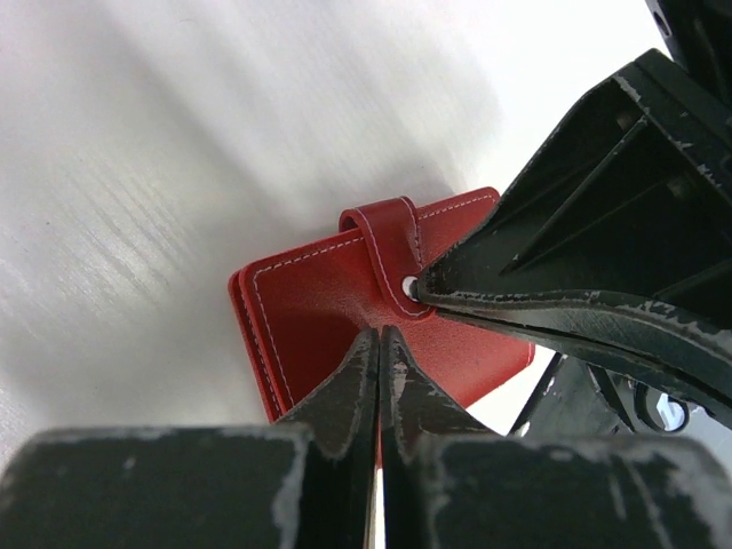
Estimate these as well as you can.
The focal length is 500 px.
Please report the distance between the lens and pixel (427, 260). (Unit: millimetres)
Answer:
About 160mm.
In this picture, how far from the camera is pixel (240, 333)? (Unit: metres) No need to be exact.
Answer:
About 0.14m from the camera.
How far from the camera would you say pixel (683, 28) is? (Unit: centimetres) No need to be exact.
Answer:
Close to 10cm.
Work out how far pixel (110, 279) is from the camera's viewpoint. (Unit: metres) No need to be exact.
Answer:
Approximately 0.12m.
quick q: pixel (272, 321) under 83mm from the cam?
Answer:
nope
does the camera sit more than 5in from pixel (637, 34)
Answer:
yep
